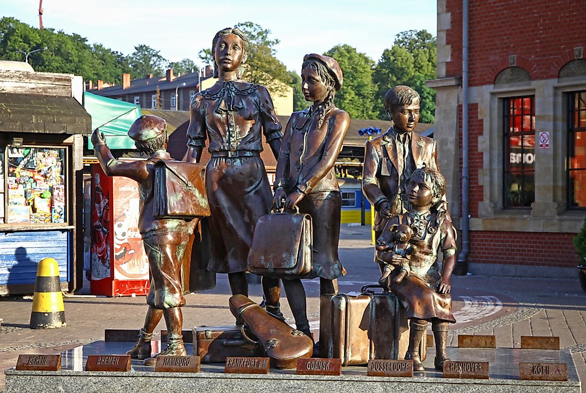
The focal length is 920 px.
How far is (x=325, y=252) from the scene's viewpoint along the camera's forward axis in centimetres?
700

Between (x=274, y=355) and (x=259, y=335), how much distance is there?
0.25 meters

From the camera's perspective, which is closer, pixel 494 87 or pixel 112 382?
pixel 112 382

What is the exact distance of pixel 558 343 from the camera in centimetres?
729

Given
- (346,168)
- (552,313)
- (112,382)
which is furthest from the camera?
(346,168)

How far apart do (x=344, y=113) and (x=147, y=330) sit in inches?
89.4

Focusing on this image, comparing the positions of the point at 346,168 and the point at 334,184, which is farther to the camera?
the point at 346,168

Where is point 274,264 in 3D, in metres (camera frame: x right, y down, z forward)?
(-0.14, 0.50, 6.68)

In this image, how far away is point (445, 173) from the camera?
62.8ft

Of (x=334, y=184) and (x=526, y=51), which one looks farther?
(x=526, y=51)

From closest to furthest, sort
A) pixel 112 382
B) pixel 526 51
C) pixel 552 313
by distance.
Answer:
1. pixel 112 382
2. pixel 552 313
3. pixel 526 51

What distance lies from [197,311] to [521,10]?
9.46 meters

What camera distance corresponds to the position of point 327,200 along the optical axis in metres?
7.05

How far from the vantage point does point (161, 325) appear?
11.5 m

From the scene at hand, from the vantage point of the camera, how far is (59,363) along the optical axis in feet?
21.3

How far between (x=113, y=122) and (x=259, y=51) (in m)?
40.1

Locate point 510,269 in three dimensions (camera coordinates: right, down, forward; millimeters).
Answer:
(4283, 1429, 18094)

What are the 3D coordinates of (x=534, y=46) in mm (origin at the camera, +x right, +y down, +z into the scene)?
(4674, -2913, 17781)

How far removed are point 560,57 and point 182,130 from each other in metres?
31.3

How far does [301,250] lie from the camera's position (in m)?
6.67

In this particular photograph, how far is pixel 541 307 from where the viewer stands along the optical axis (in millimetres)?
13086

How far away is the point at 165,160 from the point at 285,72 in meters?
51.8

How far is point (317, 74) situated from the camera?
7.08 meters
